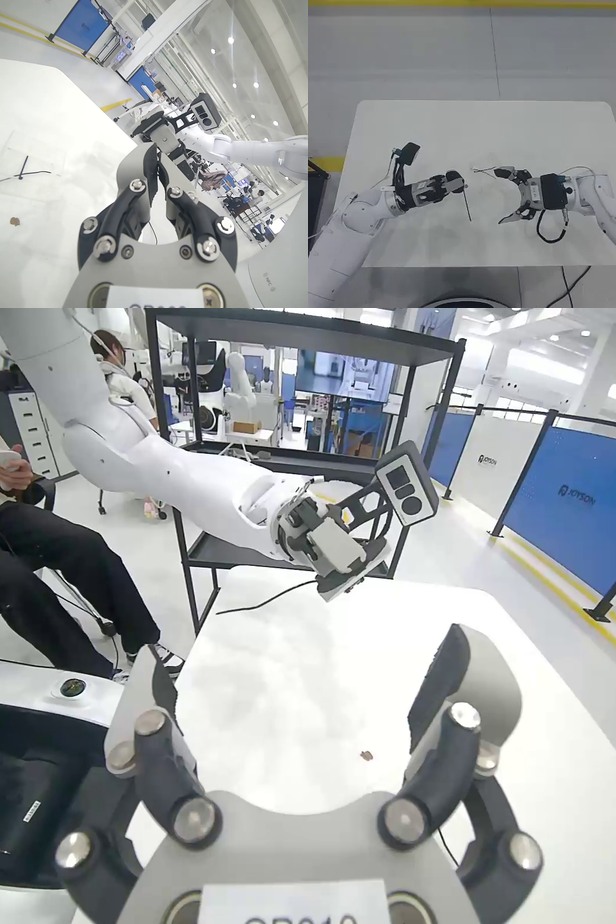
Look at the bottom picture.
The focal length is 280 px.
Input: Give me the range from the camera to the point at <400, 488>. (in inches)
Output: Roughly 10.3 in.
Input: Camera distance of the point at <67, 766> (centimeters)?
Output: It's about 54.7 cm away.
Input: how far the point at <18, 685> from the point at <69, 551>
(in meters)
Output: My estimate is 0.360 m.
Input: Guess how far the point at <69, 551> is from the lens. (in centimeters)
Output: 72.2 cm from the camera.
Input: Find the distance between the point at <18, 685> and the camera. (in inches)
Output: 21.4 in.
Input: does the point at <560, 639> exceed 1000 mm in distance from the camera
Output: Yep
